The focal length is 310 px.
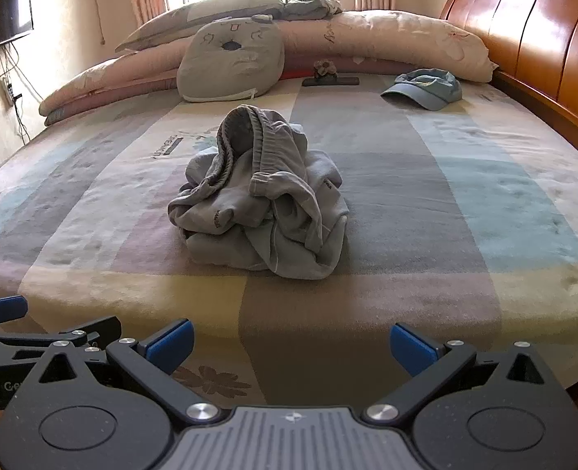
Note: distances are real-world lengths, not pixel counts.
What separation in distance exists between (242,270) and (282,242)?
52mm

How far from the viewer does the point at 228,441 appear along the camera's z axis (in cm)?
4.6

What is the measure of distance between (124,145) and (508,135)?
0.840 metres

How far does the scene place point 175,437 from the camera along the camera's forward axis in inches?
1.84

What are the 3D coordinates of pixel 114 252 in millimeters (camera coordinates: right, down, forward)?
(-214, 19, 331)

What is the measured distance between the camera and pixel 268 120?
291 mm

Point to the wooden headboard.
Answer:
[550,40]

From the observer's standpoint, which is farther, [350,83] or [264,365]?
[350,83]

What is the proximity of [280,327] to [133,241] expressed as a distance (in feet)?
0.710

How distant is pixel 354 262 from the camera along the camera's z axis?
28.6 centimetres

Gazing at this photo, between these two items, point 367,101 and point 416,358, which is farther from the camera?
point 367,101

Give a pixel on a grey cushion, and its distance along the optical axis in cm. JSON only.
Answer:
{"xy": [230, 61], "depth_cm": 73.5}

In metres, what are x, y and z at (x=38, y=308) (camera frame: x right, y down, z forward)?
(-0.328, 0.089, 0.292)

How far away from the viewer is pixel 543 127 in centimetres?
56.4

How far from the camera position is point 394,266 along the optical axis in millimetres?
279

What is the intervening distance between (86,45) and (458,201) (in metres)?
2.853

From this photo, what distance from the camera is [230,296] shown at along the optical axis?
273mm

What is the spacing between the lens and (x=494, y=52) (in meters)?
0.852

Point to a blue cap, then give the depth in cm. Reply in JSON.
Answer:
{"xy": [425, 88], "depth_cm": 63.0}

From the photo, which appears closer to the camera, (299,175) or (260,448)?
(260,448)
